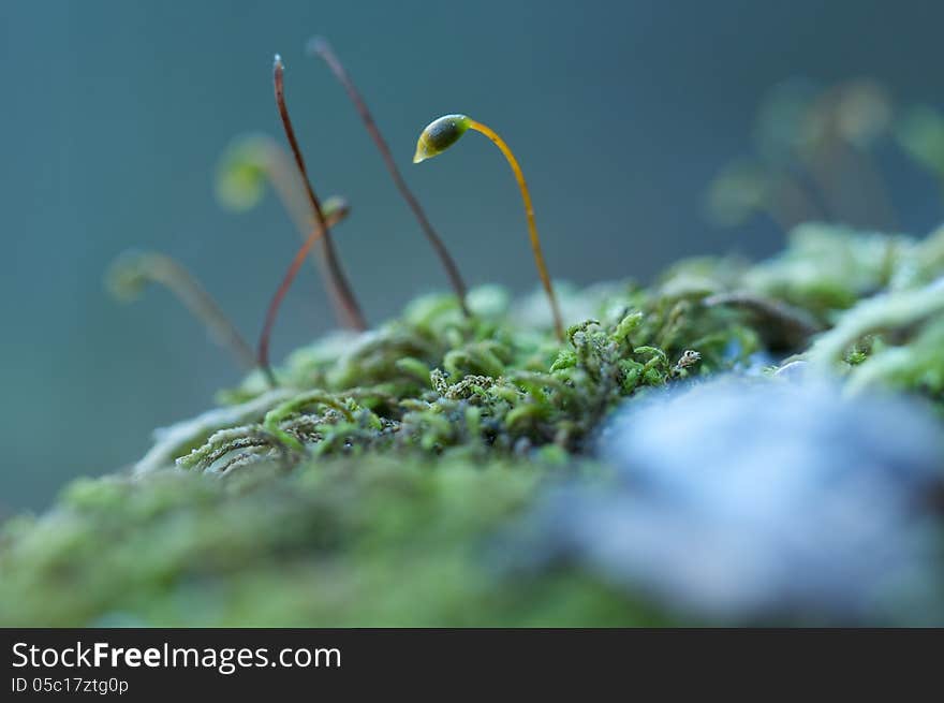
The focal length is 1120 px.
> Can you tell how far the drooping capsule at (440,135) is from the camera?
[A] 4 cm [B] 8 cm
A
> How far from the curved moss stalk at (392,167) is the moss sporophyte at (450,136)?
[A] 2 cm [B] 3 cm [C] 5 cm [D] 1 cm
D
> For this photo, is the point at (651,543) or the curved moss stalk at (392,167) closer to the camera?
[A] the curved moss stalk at (392,167) [B] the point at (651,543)
B
> What's the depth of the point at (136,514) in this frame?
[A] 10 cm [B] 3 cm [C] 6 cm
B
> depth of the moss sporophyte at (450,136)
[A] 2 cm [B] 4 cm
B
> please estimate depth for the point at (271,440)
[A] 16 cm [B] 8 cm [C] 4 cm
C
> Please tell me the depth of the point at (396,545) as seen from the camera.
[A] 3 cm [B] 2 cm
A
> How far is the point at (136,514) away from the drooping capsule at (440,135)?
[A] 3 cm [B] 2 cm
B
